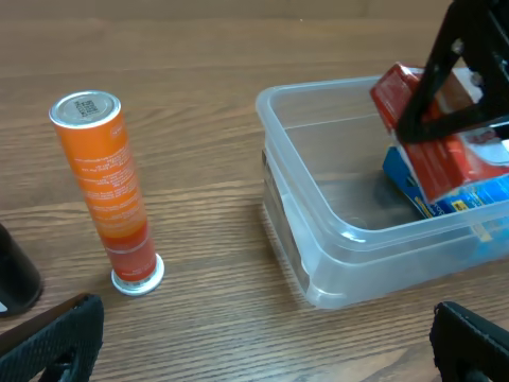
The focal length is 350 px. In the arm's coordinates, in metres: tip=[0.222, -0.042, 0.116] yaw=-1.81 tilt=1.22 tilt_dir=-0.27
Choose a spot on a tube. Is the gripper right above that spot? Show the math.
Tube: pixel (106, 185)
Going straight down, the gripper lands: below the image
Gap right in the image ≈ -0.070 m
Gap up in the image ≈ 0.068 m
Image right, in the arm's axes = (cos(yaw), sin(yaw)) = (cos(-1.81), sin(-1.81)) = (-0.237, -0.972)
Image up, in the arm's axes = (-sin(yaw), cos(yaw)) = (0.972, -0.237)
Move = gap right × image right + gap up × image up = -0.070 × (-0.237, -0.972) + 0.068 × (0.972, -0.237) = (0.083, 0.052) m
New position = tip + move = (0.222, -0.042) + (0.083, 0.052) = (0.305, 0.010) m
Length of the move = √(0.083² + 0.052²) = 0.098 m
Lined up (within 0.02 m)? 0.098 ≥ 0.02, so no
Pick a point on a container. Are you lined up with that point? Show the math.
Container: pixel (350, 265)
Going straight down, the gripper lands: below the image
Gap right in the image ≈ 0.053 m
Gap up in the image ≈ 0.058 m
Image right, in the arm's axes = (cos(yaw), sin(yaw)) = (cos(-1.81), sin(-1.81)) = (-0.237, -0.972)
Image up, in the arm's axes = (-sin(yaw), cos(yaw)) = (0.972, -0.237)
Move = gap right × image right + gap up × image up = 0.053 × (-0.237, -0.972) + 0.058 × (0.972, -0.237) = (0.044, -0.065) m
New position = tip + move = (0.222, -0.042) + (0.044, -0.065) = (0.266, -0.107) m
Length of the move = √(0.044² + (-0.065)²) = 0.078 m
Lined up (within 0.02 m)? 0.078 ≥ 0.02, so no
